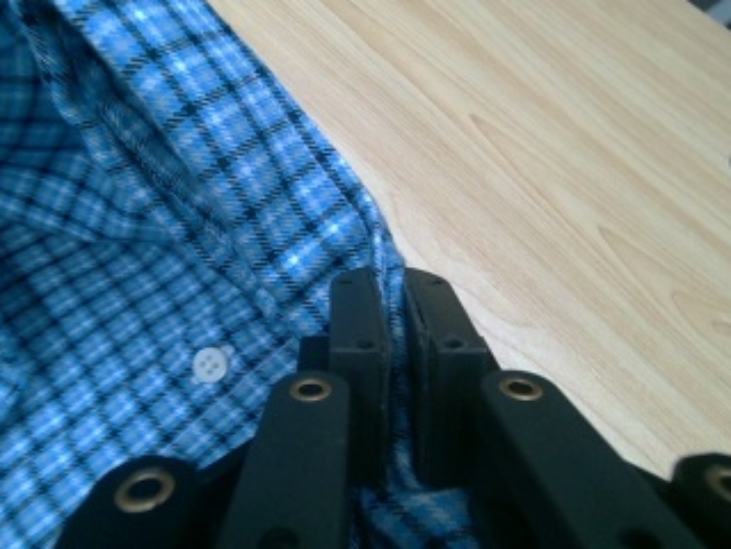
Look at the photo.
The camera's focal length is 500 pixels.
**How much distance separates the camera from the surface at (702,197)?
[A] 57mm
[B] 240mm
[C] 117mm**
B

**Has the surface at (576,232) got more than 500mm of space between it and the camera?
[A] No
[B] Yes**
A

**distance from camera to the surface at (99,390)?
[A] 149mm
[B] 34mm
[C] 310mm
[D] 71mm**
A

**Measure the straight-line distance from the surface at (99,390) to the surface at (576,232).
[A] 194mm
[B] 362mm**
A

